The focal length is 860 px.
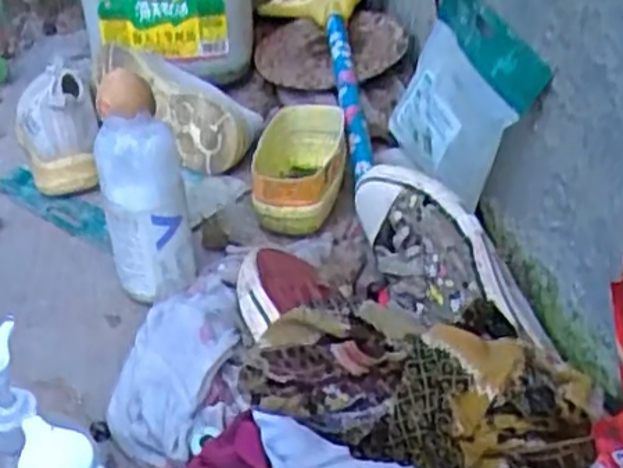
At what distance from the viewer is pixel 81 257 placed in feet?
2.608

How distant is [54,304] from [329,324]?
0.361 m

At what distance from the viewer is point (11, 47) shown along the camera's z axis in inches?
51.36

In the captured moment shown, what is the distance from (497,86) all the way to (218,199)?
29.7 centimetres

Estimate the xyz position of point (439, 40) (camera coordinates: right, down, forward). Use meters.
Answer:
(0.126, -0.190, 0.851)

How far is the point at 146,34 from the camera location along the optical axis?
0.979 m

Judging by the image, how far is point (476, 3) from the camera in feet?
2.764

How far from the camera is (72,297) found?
74.1cm

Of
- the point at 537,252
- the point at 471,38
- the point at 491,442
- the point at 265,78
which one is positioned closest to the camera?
the point at 491,442

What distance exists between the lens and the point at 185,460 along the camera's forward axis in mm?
570

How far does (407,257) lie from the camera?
63.6 centimetres

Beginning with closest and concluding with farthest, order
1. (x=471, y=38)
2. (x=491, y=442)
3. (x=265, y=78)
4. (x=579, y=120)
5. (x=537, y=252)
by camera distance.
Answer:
(x=491, y=442), (x=579, y=120), (x=537, y=252), (x=471, y=38), (x=265, y=78)

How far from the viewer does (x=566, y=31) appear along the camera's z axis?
690 mm

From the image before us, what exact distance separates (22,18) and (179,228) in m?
0.943

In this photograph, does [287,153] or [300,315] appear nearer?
[300,315]

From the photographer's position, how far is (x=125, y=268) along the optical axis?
2.348 feet

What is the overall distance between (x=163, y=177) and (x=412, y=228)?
0.202 metres

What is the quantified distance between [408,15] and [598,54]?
1.521 feet

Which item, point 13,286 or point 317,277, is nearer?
point 317,277

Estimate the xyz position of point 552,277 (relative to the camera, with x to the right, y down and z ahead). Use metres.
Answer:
(0.203, 0.036, 0.727)

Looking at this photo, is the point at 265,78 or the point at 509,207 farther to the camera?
the point at 265,78

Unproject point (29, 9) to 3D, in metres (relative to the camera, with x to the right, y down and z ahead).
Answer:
(-0.478, -0.382, 1.449)

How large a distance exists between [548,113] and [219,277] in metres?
0.300
